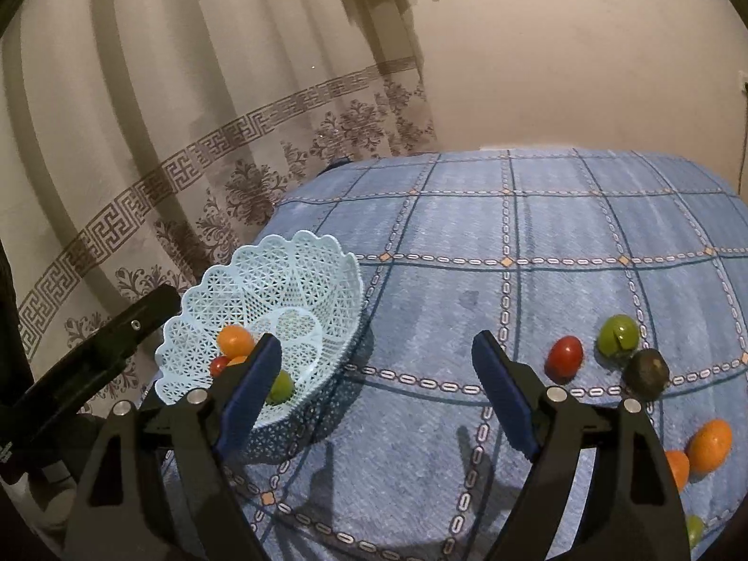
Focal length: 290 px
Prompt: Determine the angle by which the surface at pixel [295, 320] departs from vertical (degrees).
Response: 88

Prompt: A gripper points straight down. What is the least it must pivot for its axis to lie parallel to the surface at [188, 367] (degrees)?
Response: 41

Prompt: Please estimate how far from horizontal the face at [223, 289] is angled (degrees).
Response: 54

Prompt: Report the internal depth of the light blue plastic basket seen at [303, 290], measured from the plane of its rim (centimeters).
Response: 5

